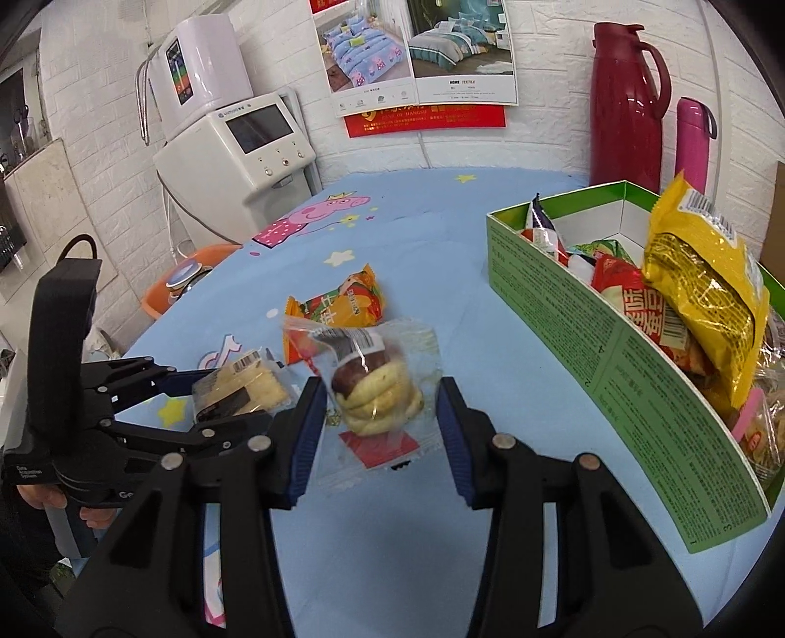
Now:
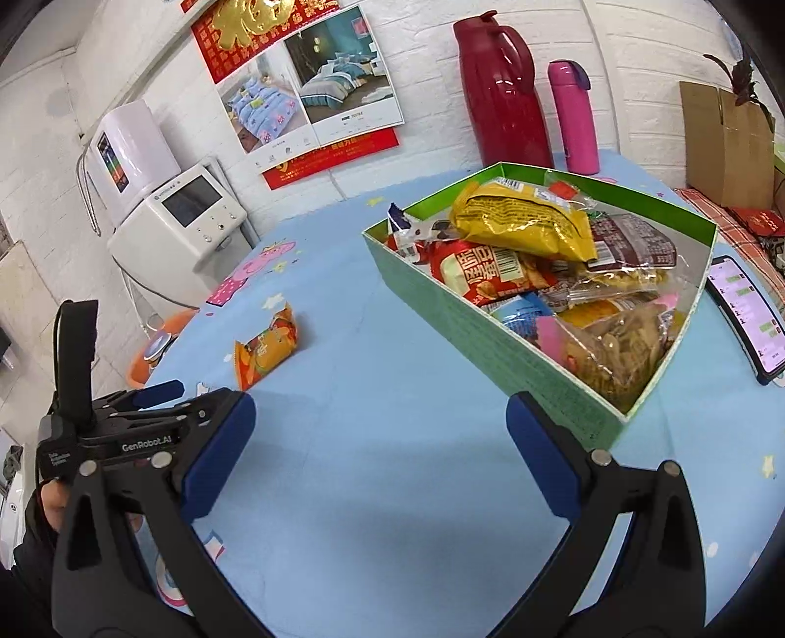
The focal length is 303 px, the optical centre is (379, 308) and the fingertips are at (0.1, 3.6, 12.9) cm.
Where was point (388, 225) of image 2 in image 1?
[527, 216]
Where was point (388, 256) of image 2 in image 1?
[536, 257]
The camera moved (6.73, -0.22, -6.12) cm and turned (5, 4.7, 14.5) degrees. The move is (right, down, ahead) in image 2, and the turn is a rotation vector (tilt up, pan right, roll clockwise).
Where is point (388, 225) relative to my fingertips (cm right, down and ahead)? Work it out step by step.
Same point in image 1: (527, 216)
Lens distortion: too large to triangulate
Estimated depth ≈ 29.3 cm
Right of the camera ≈ 0.9 cm
Down from the camera ≈ -8.3 cm
From the fingertips = (right, down, depth) - fingertips = (0.9, -8.3, 29.3) - (0.1, 3.6, 12.9) = (0.8, -11.9, 16.4) cm
Is that point where the fingertips would close? no
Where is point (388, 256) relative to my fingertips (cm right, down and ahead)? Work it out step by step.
Same point in image 1: (536, 257)
Lens distortion: too large to triangulate
Estimated depth ≈ 25.4 cm
Right of the camera = (x - centre x) · depth / focal length = (388 - 379) · 25.4 / 303 = 0.8 cm
Down from the camera = (y - centre y) · depth / focal length = (256 - 308) · 25.4 / 303 = -4.4 cm
From the fingertips = (right, down, depth) - fingertips = (0.8, -4.4, 25.4) - (0.1, 3.6, 12.9) = (0.7, -8.0, 12.5) cm
Is that point where the fingertips would close? no
